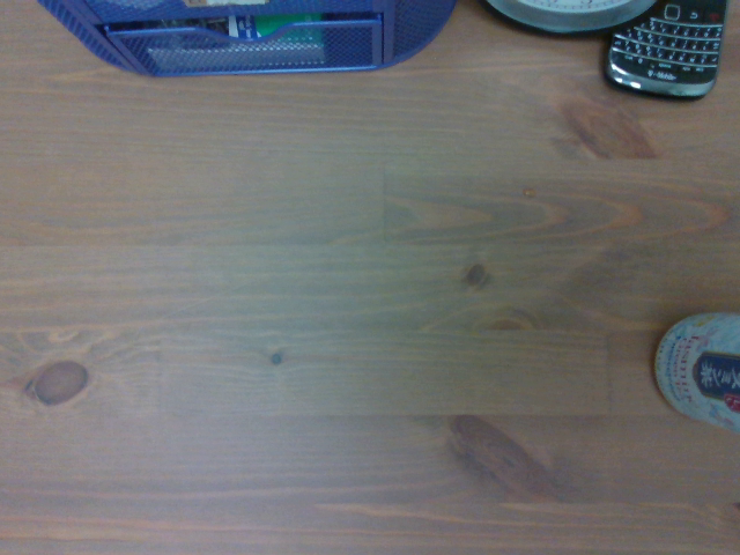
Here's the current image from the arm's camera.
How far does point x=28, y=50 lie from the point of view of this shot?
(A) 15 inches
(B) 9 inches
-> (A) 15 inches
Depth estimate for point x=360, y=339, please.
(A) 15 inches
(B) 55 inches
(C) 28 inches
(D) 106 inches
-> (A) 15 inches
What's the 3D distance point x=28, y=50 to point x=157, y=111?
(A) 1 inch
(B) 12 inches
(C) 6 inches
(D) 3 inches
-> (D) 3 inches
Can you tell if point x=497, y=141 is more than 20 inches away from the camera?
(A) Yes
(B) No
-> (B) No
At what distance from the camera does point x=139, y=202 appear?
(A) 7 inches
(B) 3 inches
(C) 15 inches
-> (C) 15 inches
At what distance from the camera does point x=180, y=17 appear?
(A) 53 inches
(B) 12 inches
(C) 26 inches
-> (B) 12 inches
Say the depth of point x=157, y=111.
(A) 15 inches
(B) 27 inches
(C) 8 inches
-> (A) 15 inches
